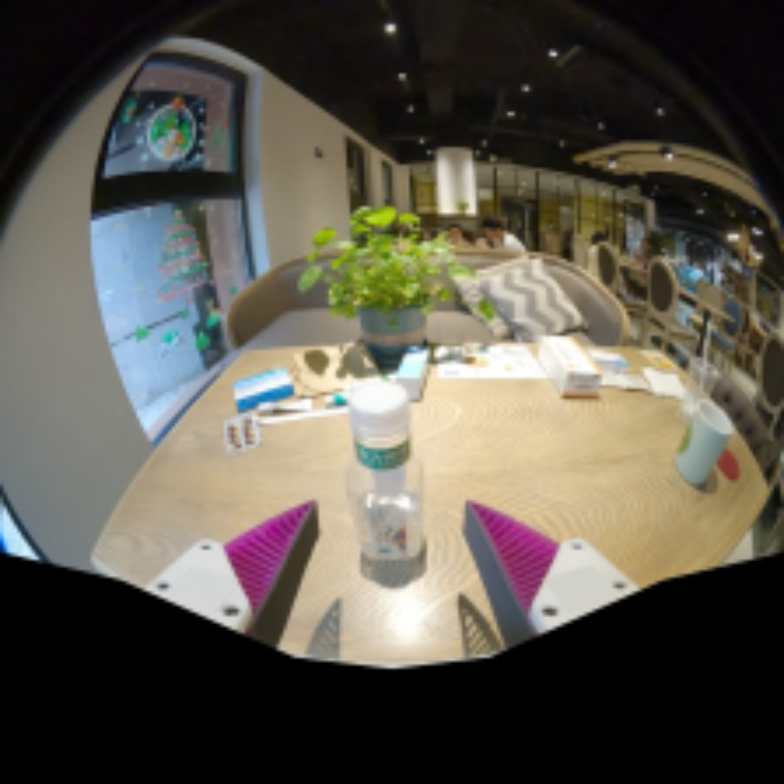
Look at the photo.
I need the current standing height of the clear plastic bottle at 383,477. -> 16.1 cm
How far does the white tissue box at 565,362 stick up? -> 5.2 cm
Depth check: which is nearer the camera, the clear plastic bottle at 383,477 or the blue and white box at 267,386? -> the clear plastic bottle
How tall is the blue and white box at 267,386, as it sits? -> 3.3 cm
